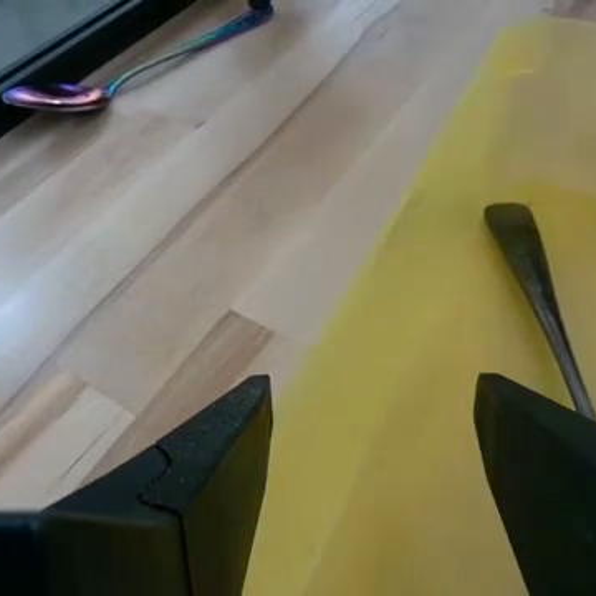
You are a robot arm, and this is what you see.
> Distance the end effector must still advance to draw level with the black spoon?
12.5 cm
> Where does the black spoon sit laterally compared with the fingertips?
Right 6.6 cm
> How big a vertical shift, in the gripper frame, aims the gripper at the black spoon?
Up 1.1 cm
